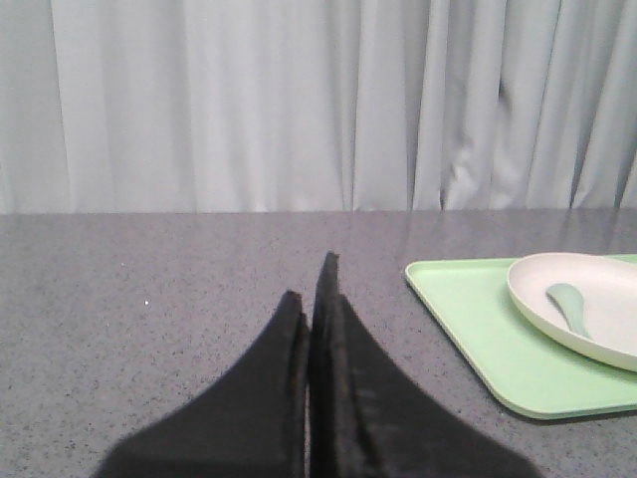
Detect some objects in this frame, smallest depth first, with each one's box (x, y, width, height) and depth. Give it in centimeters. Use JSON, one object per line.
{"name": "green cutting board", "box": [405, 259, 232, 160], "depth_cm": 43.8}
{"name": "green spoon", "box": [545, 283, 45, 56], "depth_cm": 53.7}
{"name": "white curtain", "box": [0, 0, 637, 212], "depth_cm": 71.5}

